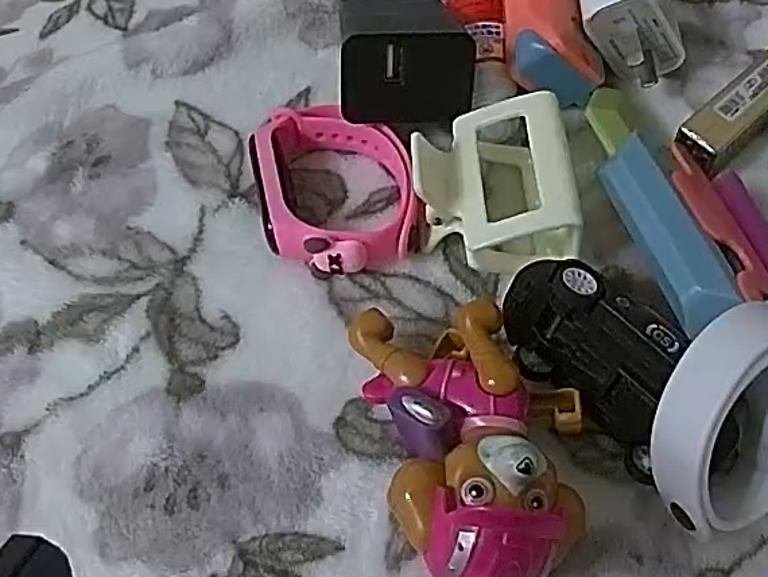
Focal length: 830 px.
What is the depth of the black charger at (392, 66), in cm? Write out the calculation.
True size ≈ 4.3 cm
Endpoints: (340, 66), (474, 66)
Apparent size = 474 - 340 = 134 px
Depth = focal length * true size / apparent size = 830 * 4.3 / 134 = 26.6 cm
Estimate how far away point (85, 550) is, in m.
0.220
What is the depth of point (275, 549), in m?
0.218
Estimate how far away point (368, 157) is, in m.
0.280
